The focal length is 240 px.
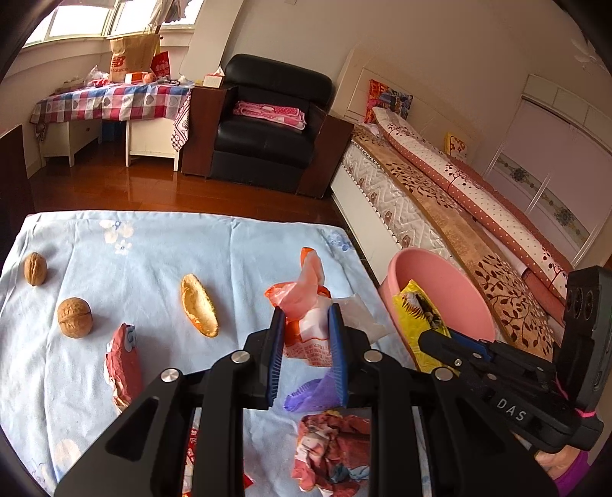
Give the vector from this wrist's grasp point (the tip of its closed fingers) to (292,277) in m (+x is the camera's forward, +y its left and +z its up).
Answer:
(0.143, 0.016, 0.005)

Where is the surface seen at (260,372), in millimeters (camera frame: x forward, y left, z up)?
(70, 15, -40)

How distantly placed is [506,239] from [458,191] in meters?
0.31

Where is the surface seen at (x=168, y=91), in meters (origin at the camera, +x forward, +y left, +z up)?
(0.853, 0.720, 0.839)

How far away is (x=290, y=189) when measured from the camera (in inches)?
54.96

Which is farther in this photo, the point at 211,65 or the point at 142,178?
the point at 211,65

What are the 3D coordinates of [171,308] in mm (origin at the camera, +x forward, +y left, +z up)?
(192, 128, -53)

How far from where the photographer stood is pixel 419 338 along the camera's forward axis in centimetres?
15.8

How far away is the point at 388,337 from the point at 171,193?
1225 mm

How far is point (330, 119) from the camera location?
3.693 feet

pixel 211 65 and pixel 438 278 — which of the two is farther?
pixel 211 65

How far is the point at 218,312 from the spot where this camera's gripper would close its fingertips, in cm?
11.9

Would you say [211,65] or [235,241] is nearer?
[235,241]

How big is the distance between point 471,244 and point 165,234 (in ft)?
2.47

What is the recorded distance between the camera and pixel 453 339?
0.500 ft

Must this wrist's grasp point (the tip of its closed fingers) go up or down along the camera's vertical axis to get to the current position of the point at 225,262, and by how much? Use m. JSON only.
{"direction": "up", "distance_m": 0.024}

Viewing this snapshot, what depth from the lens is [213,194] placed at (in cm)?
118.3

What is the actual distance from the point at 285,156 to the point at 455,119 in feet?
6.17

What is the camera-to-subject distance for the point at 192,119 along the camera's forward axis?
97.5 cm

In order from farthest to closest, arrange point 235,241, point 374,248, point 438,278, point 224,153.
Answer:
point 224,153 → point 374,248 → point 438,278 → point 235,241

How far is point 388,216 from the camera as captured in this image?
0.93 m

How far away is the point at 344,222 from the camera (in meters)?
1.40

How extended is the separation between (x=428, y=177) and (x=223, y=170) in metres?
1.09

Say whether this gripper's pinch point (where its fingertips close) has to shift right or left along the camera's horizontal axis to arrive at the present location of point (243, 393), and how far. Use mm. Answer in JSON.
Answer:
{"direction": "left", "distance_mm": 19}

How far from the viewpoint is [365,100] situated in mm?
1526

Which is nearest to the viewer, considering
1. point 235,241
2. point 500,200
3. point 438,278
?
point 235,241

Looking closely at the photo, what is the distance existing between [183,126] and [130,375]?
123.4 cm
